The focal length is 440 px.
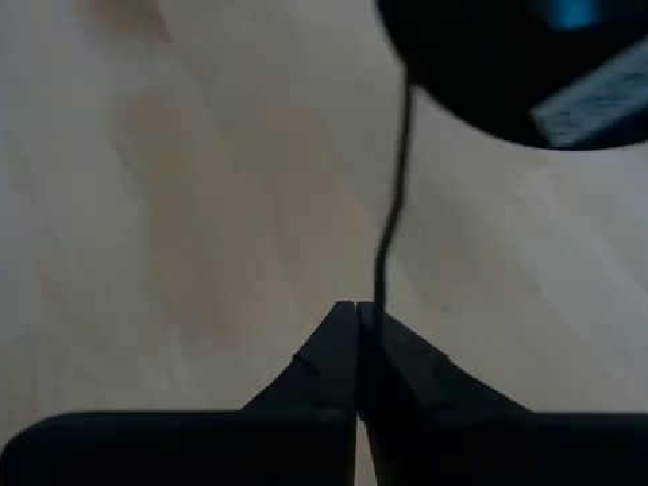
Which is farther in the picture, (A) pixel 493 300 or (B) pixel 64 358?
(A) pixel 493 300

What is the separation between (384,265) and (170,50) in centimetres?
14.9

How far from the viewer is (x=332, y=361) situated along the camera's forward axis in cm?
7.3

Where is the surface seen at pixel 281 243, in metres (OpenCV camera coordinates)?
(-0.017, 0.000, 0.176)

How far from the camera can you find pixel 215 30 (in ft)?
0.726

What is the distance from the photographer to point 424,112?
20.8 centimetres

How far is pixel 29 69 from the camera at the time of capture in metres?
0.204

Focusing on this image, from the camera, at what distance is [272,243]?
0.576ft

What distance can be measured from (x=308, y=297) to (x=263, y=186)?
5.2cm

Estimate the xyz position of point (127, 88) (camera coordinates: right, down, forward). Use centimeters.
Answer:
(-9.2, -7.3, 20.3)

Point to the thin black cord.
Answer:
(393, 215)

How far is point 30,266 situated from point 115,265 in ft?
0.106

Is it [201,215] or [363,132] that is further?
[363,132]

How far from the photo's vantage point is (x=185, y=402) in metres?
0.149

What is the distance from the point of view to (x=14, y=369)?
0.489 ft

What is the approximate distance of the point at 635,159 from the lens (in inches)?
8.08

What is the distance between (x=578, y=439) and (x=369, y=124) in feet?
0.597
